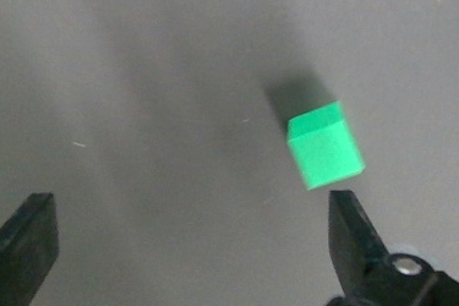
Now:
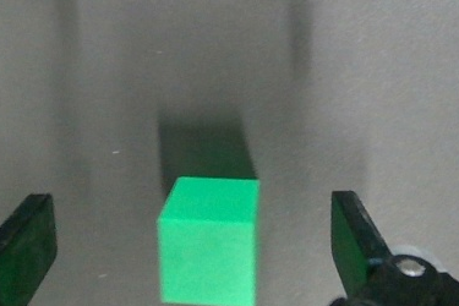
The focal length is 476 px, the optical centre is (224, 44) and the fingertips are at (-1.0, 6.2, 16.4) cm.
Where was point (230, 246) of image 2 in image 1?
[336, 140]
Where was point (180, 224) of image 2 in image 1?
[301, 138]
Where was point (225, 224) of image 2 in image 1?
[329, 128]
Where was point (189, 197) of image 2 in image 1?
[300, 125]
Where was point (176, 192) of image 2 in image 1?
[291, 127]
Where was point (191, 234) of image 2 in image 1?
[310, 141]
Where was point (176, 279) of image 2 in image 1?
[313, 167]
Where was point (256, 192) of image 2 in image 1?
[339, 107]
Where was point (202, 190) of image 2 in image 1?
[306, 118]
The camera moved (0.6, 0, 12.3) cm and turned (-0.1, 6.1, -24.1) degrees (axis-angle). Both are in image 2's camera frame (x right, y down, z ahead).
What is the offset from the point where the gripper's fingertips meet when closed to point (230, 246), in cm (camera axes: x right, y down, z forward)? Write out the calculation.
In image 1: (336, 140)
Lens distortion: small
Corrected for the turn = (336, 140) rotated by (0.1, -6.1, 24.1) degrees = (237, 164)
Disparity in y = 164 - 246 = -82 px
Pixels from centre = 164 - 44 = 120 px
Depth = (focal length * move down - pixels from centre * move ahead) / disparity = (476 * 0 - 120 * 12.3) / (-82) = (0 - 1476) / (-82) = -1476 / (-82) = 18.0 cm
Right of the camera = (x - centre x) * depth / focal length = (230 - 224) * 18.0 / 476 = 0.2 cm
Down from the camera = (y - centre y) * depth / focal length = (246 - 44) * 18.0 / 476 = 7.6 cm
From the fingertips = (right, down, depth) - fingertips = (0.2, 7.6, 18.0) - (-1.0, 6.2, 16.4) = (1.2, 1.4, 1.6) cm
Between the fingers? maybe
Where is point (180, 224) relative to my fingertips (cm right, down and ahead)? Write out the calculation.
In image 1: (301, 138)
Lens distortion: small
Corrected for the turn = (301, 138) rotated by (0.1, -6.1, 24.1) degrees = (207, 149)
Disparity in y = 149 - 224 = -75 px
Pixels from centre = 149 - 44 = 105 px
Depth = (focal length * move down - pixels from centre * move ahead) / disparity = (476 * 0 - 105 * 12.3) / (-75) = (0 - 1291.5) / (-75) = -1291.5 / (-75) = 17.2 cm
Right of the camera = (x - centre x) * depth / focal length = (180 - 224) * 17.2 / 476 = -1.6 cm
Down from the camera = (y - centre y) * depth / focal length = (224 - 44) * 17.2 / 476 = 6.5 cm
From the fingertips = (right, down, depth) - fingertips = (-1.6, 6.5, 17.2) - (-1.0, 6.2, 16.4) = (-0.6, 0.3, 0.8) cm
Between the fingers? maybe
